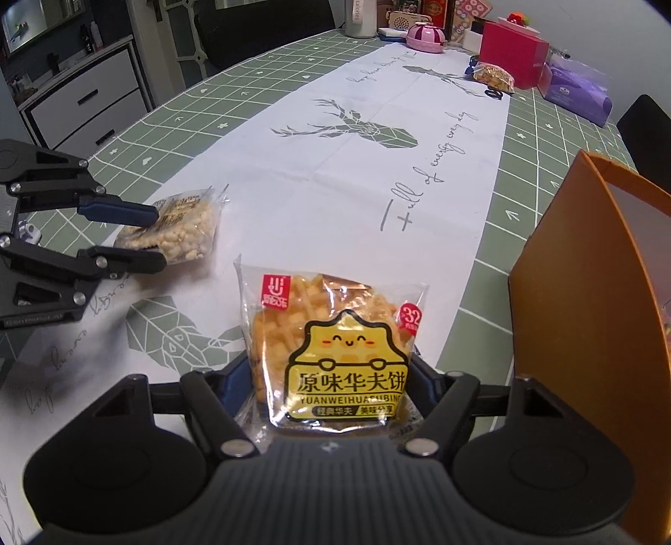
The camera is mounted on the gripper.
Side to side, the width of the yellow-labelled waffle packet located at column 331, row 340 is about 7.0cm.
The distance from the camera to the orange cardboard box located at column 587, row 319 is 10.4cm.
